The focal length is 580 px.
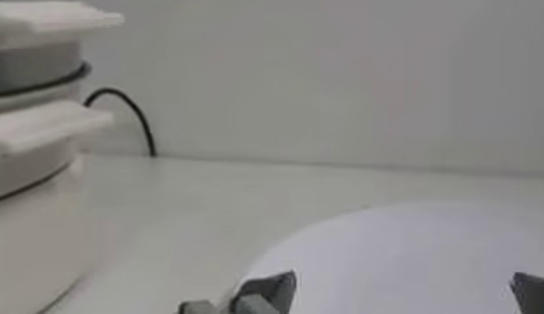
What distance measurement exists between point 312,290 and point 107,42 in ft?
1.517

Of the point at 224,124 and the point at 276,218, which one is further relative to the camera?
the point at 224,124

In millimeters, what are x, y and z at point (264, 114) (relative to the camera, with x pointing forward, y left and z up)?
(701, 6, 51)

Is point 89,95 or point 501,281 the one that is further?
point 89,95

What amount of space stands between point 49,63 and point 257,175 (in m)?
0.324

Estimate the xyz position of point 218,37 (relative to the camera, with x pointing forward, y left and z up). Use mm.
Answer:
(688, 58, 138)

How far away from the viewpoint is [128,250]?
0.499 meters

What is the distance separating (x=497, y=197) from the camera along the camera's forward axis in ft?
1.914

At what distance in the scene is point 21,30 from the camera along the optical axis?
1.027ft

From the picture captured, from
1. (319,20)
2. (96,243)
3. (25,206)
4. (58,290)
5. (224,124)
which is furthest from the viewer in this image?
(224,124)

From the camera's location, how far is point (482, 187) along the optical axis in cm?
61.2

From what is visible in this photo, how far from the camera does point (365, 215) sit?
1.512ft

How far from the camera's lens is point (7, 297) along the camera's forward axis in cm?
37.0

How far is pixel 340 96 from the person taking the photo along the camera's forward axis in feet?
2.202

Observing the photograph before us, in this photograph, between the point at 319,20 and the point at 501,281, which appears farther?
the point at 319,20

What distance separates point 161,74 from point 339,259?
1.272 feet

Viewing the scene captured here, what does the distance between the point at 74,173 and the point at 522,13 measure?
46.7 centimetres

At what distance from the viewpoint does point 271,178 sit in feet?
2.158

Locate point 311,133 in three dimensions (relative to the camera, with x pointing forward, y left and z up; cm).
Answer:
(69.4, -4.9, 2.8)

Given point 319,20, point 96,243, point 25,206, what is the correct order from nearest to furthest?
point 25,206 < point 96,243 < point 319,20

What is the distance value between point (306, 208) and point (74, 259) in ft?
0.717

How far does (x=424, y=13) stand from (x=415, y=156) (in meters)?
0.166

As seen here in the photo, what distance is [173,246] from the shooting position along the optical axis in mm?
498
